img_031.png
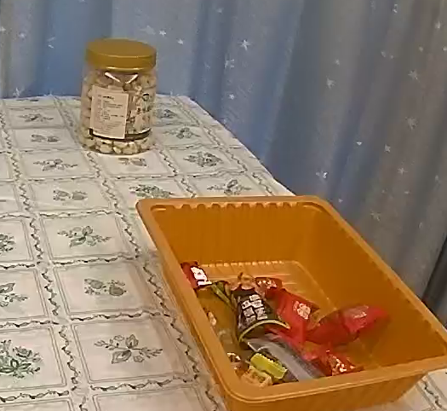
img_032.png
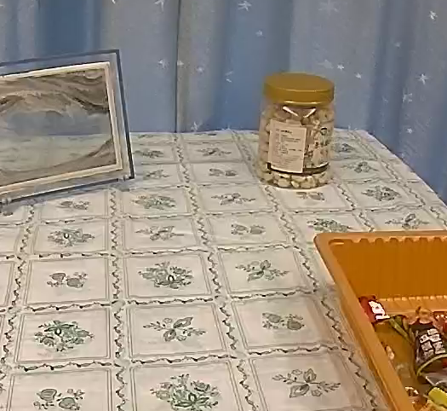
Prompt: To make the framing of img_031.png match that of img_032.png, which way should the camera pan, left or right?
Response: left

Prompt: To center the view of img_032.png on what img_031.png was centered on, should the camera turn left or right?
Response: right

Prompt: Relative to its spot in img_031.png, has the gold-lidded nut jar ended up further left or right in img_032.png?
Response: right

